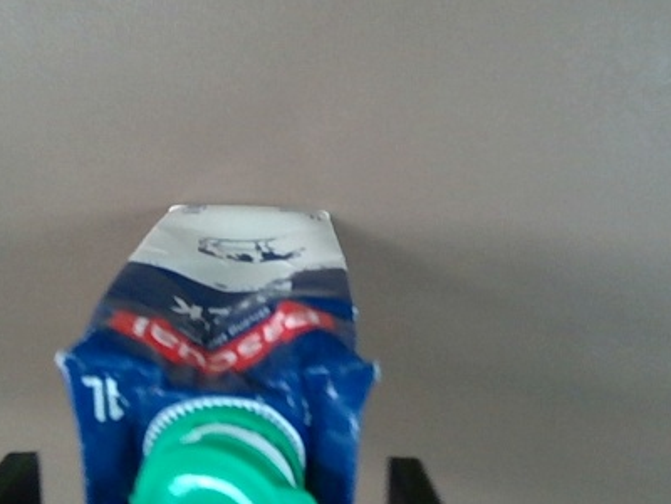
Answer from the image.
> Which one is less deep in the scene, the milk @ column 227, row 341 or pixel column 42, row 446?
the milk @ column 227, row 341
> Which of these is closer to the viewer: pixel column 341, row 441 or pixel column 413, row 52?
pixel column 341, row 441
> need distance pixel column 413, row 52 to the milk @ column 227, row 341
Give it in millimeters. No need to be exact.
191 mm
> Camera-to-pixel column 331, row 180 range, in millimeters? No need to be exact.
303 mm
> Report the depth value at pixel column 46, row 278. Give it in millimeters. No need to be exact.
303 mm
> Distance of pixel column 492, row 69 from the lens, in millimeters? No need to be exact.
298 mm
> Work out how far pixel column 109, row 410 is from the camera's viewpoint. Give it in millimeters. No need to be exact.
121 mm
